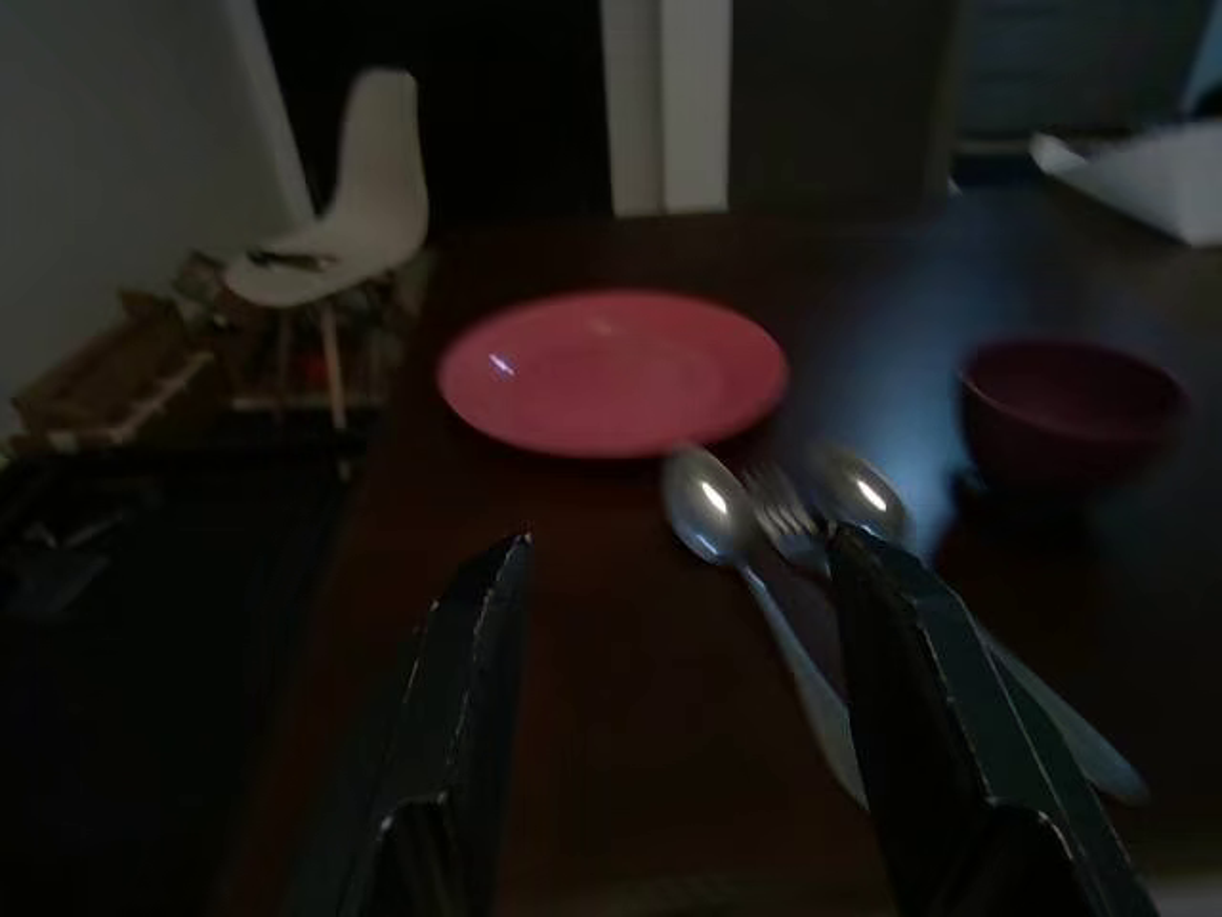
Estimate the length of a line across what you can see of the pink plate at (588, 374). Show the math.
Real size ≈ 20.7 cm
Edge pixels: (438, 374), (785, 374)
Apparent size = 785 - 438 = 347 px
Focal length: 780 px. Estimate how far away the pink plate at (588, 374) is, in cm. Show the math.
Depth = focal length × real size / apparent size = 780 × 20.7 / 347 = 46.5 cm
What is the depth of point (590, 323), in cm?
53.8
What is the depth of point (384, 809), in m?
0.064
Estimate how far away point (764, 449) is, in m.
0.410
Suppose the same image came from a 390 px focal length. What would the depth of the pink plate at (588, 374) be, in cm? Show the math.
Depth = focal length × real size / apparent size = 390 × 20.7 / 347 = 23.3 cm
